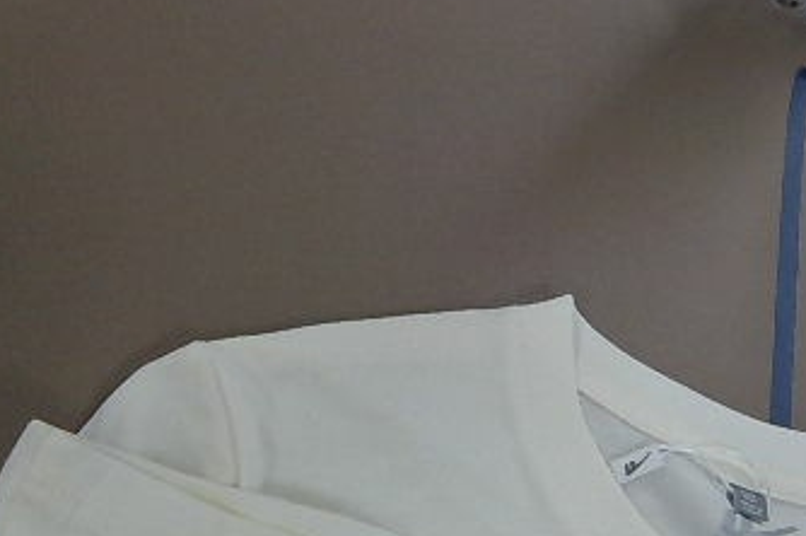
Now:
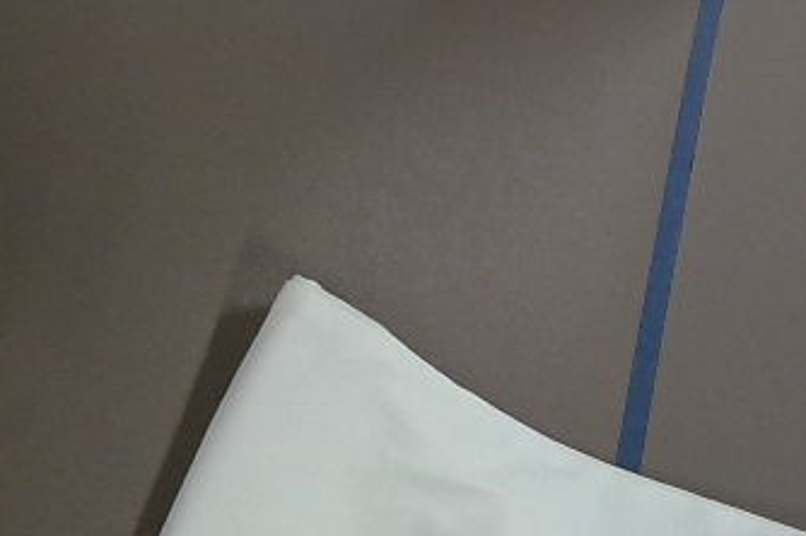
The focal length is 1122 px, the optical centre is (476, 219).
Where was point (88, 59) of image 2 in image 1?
[320, 215]
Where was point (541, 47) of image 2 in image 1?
[660, 181]
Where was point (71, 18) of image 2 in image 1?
[305, 185]
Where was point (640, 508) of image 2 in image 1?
out of view
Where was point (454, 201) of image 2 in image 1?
[606, 310]
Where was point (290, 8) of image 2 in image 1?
[463, 166]
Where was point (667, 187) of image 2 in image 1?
[779, 289]
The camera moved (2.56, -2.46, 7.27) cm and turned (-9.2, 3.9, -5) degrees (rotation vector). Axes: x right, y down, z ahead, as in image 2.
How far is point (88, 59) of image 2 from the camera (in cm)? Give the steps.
Same point in image 1: (320, 215)
Lens distortion: small
Corrected for the turn = (320, 215) rotated by (9.2, -3.9, 5) degrees = (247, 15)
Shift in x = 247 − 88 = 159 px
Pixels from centre = 247 − 476 = -229 px
Depth = (focal length × move right − pixels from centre × move ahead) / shift = (1122 × 2.56 − (-229) × 7.27) / 159 = (2872.32 − (-1664.83)) / 159 = 4537.15 / 159 = 28.5 cm
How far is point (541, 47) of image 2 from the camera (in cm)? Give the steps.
Same point in image 1: (660, 181)
Lens distortion: small
Corrected for the turn = (660, 181) rotated by (9.2, -3.9, 5) degrees = (595, 13)
Shift in x = 595 − 541 = 54 px
Pixels from centre = 595 − 476 = 119 px
Depth = (focal length × move right − pixels from centre × move ahead) / shift = (1122 × 2.56 − 119 × 7.27) / 54 = (2872.32 − 865.13) / 54 = 2007.19 / 54 = 37.2 cm
